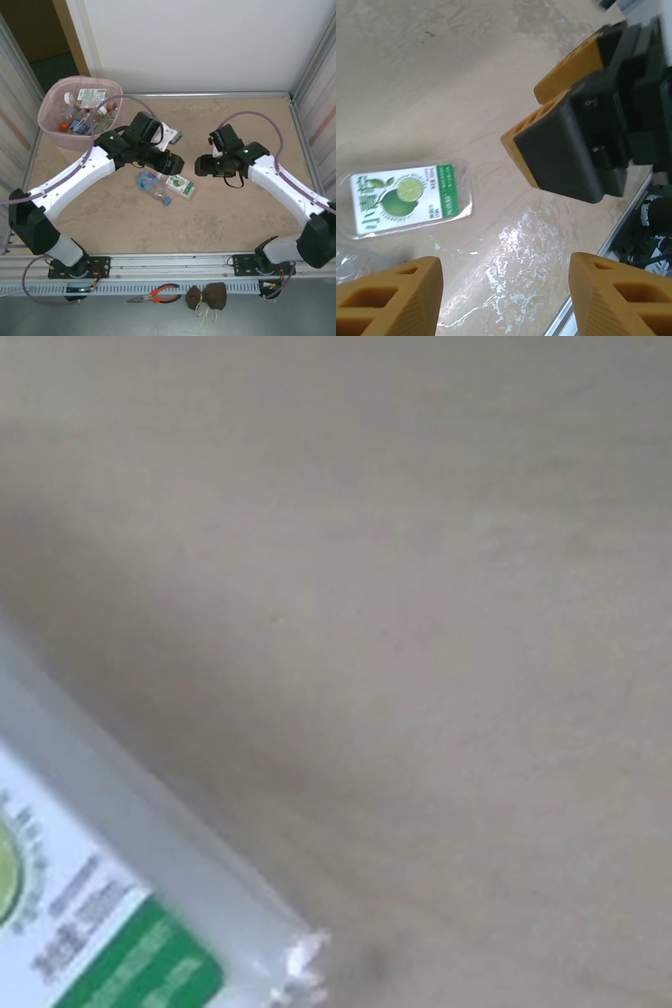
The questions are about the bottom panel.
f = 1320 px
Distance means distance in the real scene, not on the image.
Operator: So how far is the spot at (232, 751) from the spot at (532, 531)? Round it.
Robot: around 6cm
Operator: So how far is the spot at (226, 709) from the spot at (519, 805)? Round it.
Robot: around 5cm
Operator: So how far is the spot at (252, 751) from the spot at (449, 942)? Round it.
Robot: around 5cm
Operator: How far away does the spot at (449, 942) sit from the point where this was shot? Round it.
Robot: around 23cm
